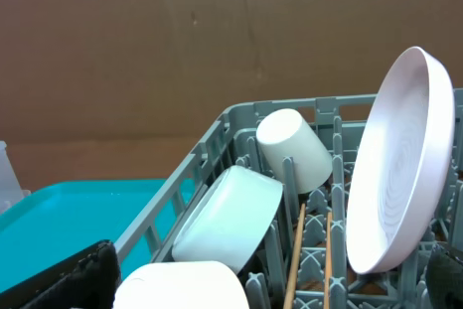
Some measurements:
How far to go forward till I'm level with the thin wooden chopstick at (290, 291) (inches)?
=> 4.8 in
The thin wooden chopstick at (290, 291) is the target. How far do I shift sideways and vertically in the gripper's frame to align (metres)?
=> Right: 0.015 m; down: 0.156 m
